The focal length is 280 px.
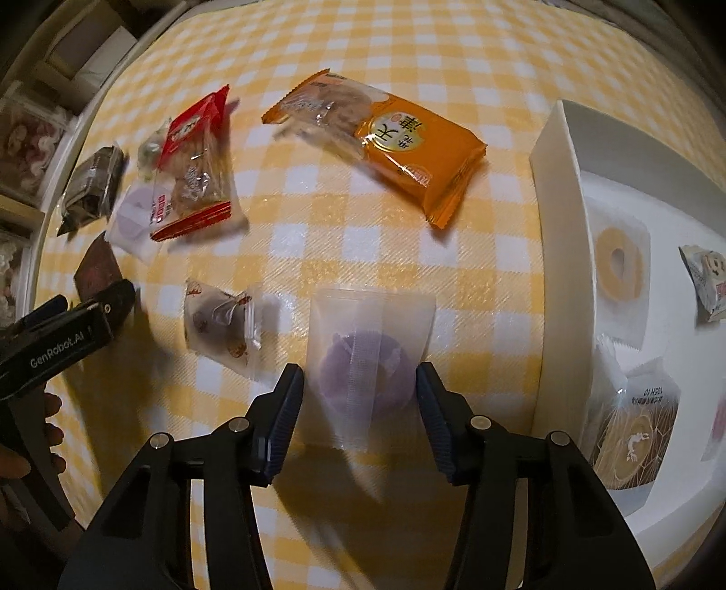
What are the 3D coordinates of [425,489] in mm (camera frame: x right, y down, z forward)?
(32, 91, 107)

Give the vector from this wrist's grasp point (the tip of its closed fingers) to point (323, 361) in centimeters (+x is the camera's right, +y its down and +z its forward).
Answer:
(-1.5, -1.0, -1.5)

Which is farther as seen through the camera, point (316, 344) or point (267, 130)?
point (267, 130)

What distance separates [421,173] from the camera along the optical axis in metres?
0.106

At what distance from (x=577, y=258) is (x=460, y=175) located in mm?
63

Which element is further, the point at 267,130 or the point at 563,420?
the point at 267,130

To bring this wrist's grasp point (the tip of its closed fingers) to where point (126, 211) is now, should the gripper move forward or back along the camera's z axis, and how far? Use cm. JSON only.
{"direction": "forward", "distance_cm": 2.1}

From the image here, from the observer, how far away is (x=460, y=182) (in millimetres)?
113

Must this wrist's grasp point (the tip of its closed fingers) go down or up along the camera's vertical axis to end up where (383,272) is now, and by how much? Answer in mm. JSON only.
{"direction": "up", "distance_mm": 48}

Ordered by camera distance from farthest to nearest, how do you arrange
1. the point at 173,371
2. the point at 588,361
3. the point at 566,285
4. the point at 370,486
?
the point at 173,371, the point at 370,486, the point at 566,285, the point at 588,361

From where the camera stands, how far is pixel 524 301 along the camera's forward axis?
11.0 cm

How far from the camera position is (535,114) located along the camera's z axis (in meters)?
0.119

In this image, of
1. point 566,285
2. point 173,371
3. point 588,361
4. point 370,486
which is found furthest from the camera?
point 173,371

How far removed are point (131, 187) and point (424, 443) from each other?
26.7 cm

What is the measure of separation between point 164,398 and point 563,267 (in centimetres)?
21.9

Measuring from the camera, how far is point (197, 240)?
0.142 meters

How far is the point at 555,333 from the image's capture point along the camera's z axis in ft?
0.315

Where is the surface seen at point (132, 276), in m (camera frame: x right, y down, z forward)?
(-0.155, -0.014, 0.146)

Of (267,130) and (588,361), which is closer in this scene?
(588,361)

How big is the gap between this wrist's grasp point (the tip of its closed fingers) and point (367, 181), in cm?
9.4

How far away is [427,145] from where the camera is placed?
0.107m

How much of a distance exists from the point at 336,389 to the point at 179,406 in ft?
0.334

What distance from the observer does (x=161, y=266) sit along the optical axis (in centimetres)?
14.3

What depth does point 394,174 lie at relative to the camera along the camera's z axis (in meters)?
0.111

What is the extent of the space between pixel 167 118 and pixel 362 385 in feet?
0.883

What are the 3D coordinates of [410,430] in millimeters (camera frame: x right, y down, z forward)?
(23, 58, 111)

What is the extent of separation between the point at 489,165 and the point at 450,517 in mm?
180
